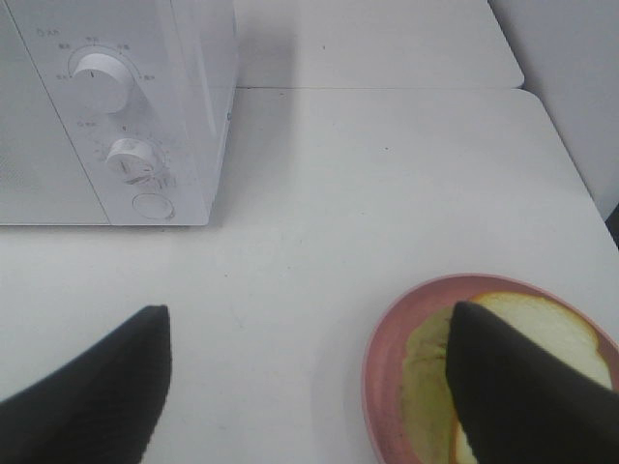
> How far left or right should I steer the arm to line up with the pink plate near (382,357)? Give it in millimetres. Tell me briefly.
Looks like 62 mm to the right.
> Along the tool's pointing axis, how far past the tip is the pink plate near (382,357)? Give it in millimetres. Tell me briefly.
213 mm.
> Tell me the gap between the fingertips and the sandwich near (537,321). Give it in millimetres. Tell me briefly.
302 mm in a straight line.
